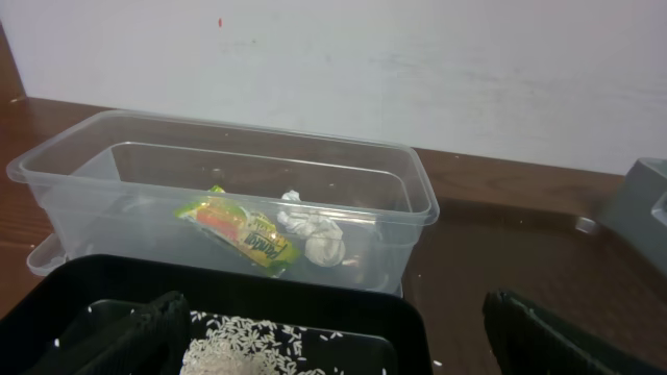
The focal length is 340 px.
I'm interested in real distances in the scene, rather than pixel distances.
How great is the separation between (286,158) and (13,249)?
263 mm

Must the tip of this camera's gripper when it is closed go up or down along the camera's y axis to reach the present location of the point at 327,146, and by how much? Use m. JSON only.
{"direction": "up", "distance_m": 0.077}

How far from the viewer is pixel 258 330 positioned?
265mm

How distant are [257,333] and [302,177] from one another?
167 mm

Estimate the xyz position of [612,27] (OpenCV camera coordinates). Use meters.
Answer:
(0.423, -0.246, 0.513)

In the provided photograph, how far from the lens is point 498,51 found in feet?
1.75

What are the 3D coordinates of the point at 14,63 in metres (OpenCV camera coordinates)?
(-0.539, -0.210, 0.561)

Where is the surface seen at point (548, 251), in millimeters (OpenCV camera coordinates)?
(255, 76, 403)

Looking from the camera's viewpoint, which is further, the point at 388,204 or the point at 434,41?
the point at 434,41

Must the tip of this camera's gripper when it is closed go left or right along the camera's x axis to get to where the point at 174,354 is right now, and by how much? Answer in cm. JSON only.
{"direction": "left", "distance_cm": 4.2}

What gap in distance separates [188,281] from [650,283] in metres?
0.47

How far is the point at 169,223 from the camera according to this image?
0.27m

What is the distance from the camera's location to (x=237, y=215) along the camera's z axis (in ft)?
0.84

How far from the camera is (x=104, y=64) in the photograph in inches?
21.85

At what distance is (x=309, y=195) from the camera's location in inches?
14.92

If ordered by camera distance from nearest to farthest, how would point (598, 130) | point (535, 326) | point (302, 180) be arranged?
point (535, 326) → point (302, 180) → point (598, 130)

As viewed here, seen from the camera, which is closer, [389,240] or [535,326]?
[535,326]

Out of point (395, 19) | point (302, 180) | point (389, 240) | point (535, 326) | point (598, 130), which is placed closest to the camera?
point (535, 326)

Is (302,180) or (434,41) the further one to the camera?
(434,41)

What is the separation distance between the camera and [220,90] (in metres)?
0.57

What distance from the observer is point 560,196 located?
20.89 inches

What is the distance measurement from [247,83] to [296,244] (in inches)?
15.17

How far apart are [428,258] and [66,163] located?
0.35m

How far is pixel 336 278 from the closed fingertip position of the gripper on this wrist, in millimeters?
207

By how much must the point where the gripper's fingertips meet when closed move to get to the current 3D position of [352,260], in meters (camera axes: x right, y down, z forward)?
(0.015, 0.026, 0.184)

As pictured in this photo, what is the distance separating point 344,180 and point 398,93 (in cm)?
26.9

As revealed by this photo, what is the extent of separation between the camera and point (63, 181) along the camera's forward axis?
0.24 metres
